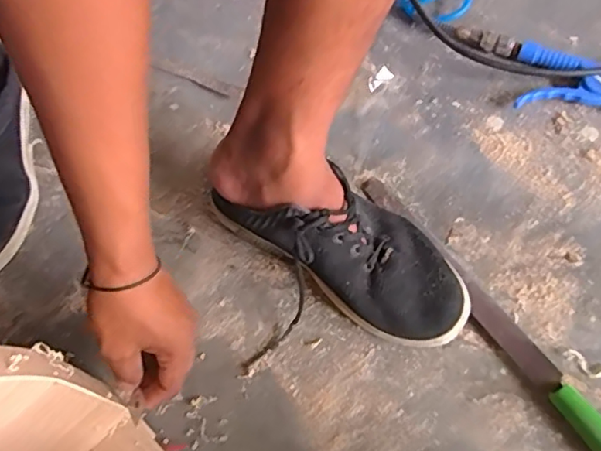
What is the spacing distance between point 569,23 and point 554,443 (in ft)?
1.592

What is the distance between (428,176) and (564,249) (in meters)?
0.149

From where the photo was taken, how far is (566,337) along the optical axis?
488mm

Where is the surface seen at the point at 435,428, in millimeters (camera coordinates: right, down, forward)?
(114, 171, 465)

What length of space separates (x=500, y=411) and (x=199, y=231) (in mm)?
325

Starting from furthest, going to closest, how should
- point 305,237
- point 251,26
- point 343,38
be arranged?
point 251,26
point 305,237
point 343,38

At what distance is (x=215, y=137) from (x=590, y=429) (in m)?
0.459

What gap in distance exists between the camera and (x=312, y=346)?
1.652ft

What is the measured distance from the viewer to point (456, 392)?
47.5 cm

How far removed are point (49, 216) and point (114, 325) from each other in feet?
0.835

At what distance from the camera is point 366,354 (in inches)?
19.59

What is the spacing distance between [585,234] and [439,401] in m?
0.219

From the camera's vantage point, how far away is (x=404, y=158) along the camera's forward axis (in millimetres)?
588

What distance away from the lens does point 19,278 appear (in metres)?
0.567

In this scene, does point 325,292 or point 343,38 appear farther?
point 325,292

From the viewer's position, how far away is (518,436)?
0.456m

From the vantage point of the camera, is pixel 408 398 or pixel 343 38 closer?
pixel 343 38

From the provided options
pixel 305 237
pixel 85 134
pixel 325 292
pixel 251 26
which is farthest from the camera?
pixel 251 26

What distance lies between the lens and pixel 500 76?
0.632 m

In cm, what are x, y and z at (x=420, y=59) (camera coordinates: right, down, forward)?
(14.2, -19.6, 66.2)

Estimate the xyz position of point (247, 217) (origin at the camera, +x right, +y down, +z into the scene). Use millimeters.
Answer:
(-47, -7, 498)

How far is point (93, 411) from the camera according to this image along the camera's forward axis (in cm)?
40.8

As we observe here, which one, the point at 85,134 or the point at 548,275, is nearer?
the point at 85,134
